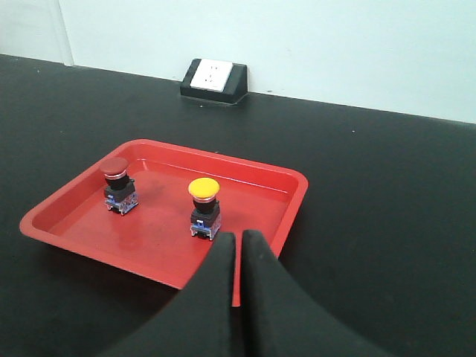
Any idea how wide the yellow dome is?
about 38 mm
